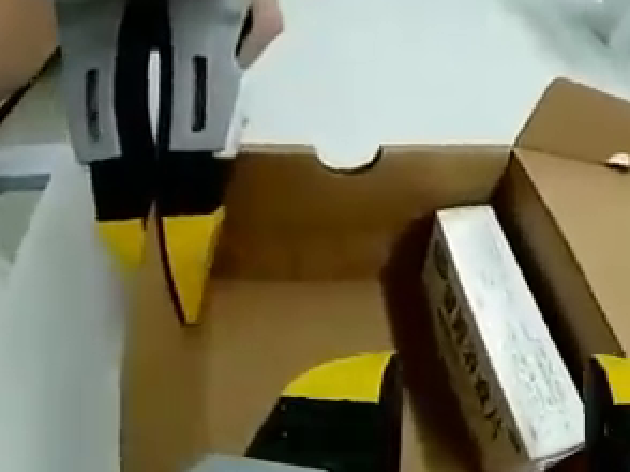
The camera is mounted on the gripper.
Input: From the camera's point of view, which is nearer: point (226, 179) or point (453, 54)?
Output: point (226, 179)
Input: From the camera's point of view, which is nearer: point (622, 41) or point (320, 273)?
Output: point (320, 273)
Input: From the camera's point of view, which is nearer: point (463, 116) or point (322, 228)?
Output: point (322, 228)
